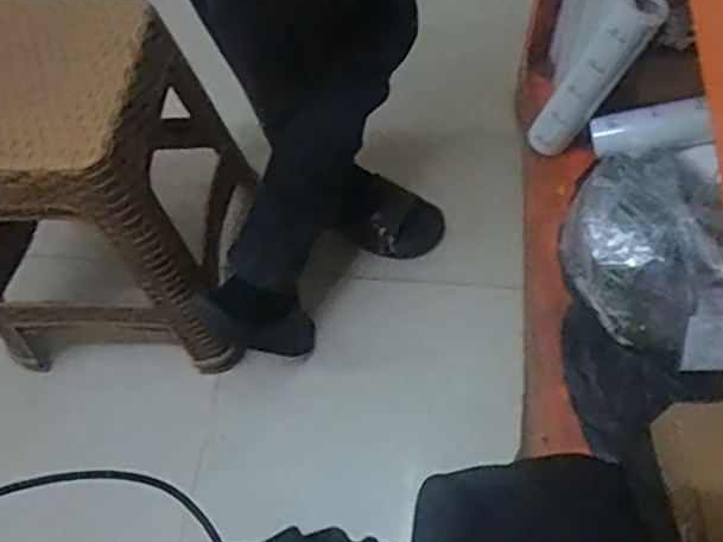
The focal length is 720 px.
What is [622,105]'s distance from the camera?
3.456 ft

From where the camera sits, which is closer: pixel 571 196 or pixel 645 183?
pixel 645 183

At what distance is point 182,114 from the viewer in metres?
1.195

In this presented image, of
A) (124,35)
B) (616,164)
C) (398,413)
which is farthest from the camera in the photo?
(398,413)

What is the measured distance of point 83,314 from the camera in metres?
1.135

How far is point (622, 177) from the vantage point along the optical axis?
992 millimetres

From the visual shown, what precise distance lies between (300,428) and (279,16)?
72.0 centimetres

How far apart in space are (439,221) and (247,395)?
0.450 m

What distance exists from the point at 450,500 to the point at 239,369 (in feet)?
2.451

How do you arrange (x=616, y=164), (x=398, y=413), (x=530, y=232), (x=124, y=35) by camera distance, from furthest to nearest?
(x=398, y=413), (x=530, y=232), (x=616, y=164), (x=124, y=35)

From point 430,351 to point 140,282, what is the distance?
54.2 cm

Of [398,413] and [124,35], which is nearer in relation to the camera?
[124,35]

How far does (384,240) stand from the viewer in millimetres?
1280

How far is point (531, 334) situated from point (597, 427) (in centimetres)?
15.6

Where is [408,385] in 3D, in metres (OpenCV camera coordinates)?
(0.088, 0.204, 1.324)

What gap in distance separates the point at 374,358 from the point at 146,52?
655 mm

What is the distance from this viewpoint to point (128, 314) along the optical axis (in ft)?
3.655

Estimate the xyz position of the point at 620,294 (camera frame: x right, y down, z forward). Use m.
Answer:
(0.355, 0.031, 0.978)

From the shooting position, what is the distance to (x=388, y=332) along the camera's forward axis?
4.302 feet

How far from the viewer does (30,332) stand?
1151mm

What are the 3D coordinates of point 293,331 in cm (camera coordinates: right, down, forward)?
(-10.9, 9.6, 119.7)

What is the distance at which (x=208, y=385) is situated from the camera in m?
1.221

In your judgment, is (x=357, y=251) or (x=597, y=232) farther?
(x=357, y=251)
